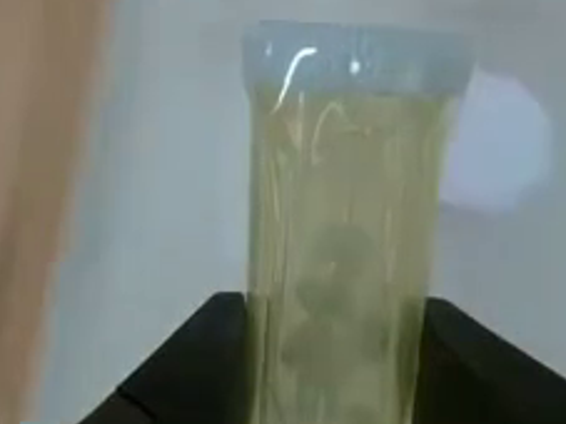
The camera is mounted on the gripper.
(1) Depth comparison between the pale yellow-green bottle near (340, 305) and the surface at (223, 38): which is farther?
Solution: the surface at (223, 38)
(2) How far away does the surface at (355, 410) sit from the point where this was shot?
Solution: around 10.7 cm
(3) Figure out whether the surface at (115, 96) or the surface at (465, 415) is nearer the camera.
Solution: the surface at (465, 415)
